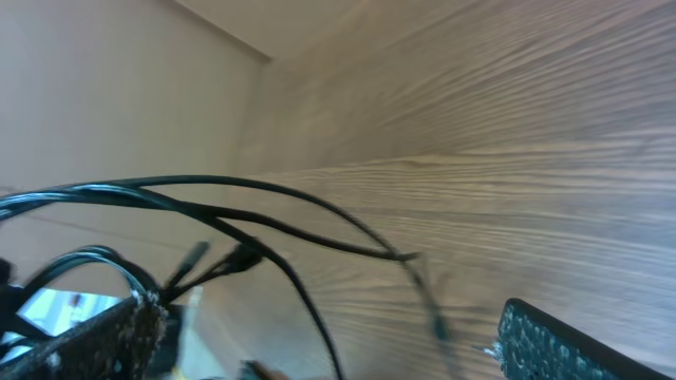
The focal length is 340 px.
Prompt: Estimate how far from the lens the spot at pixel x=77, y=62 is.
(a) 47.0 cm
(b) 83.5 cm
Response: b

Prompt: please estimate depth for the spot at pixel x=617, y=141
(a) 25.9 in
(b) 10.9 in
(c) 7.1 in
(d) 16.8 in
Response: b

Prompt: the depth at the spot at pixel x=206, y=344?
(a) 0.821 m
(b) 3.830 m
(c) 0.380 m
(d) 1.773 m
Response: a

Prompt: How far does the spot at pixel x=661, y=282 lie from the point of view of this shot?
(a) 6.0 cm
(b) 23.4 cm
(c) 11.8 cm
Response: b

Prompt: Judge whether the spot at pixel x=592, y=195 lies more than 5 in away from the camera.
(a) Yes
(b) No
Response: a

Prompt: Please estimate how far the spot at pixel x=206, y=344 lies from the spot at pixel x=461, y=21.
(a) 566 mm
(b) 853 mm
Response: b

